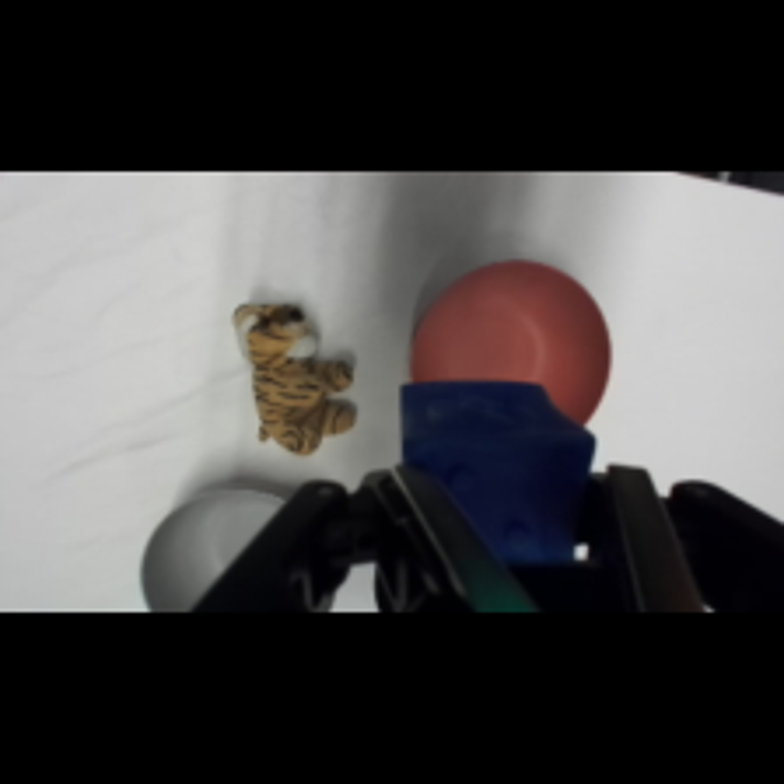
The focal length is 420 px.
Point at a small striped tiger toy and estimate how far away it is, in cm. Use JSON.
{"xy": [295, 411], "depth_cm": 36.3}
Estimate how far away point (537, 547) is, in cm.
12.3
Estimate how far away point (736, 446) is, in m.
0.46
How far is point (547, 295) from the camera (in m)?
0.38
